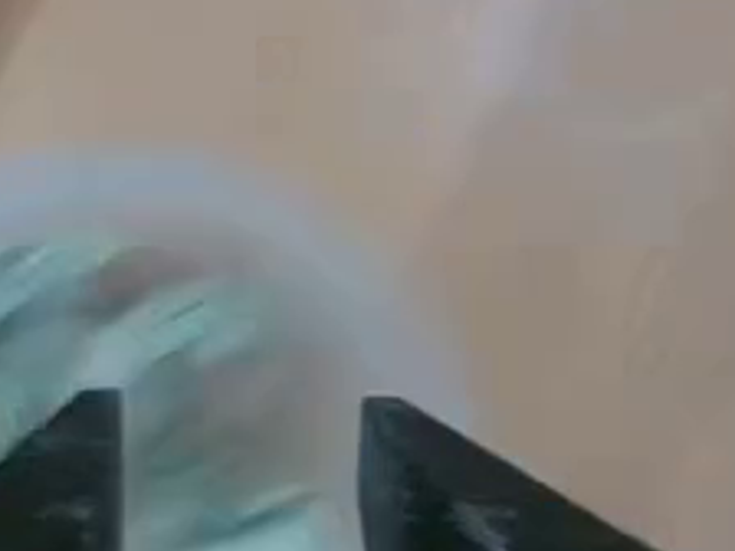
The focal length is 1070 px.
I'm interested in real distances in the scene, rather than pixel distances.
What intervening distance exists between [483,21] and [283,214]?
0.054 meters

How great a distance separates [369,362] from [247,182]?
4.4cm

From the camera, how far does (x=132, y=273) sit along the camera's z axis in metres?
0.207

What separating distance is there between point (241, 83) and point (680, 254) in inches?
3.73

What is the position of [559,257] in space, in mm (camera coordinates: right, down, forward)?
(37, -4, 224)

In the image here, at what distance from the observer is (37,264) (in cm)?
20.2

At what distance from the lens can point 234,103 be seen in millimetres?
207

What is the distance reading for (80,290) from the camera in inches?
8.06

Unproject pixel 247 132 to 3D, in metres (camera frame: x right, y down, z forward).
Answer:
(-0.024, -0.028, 0.208)

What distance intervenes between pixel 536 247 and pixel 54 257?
0.315 ft

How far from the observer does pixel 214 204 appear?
208 mm

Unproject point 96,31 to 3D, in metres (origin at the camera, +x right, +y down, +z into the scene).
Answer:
(-0.052, -0.047, 0.200)

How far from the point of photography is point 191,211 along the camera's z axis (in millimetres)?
208

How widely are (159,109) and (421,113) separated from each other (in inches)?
2.03

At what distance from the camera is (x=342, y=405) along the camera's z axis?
21.8 cm

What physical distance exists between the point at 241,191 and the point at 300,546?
7.4 centimetres

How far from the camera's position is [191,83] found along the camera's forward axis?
0.205m

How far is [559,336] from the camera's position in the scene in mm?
226
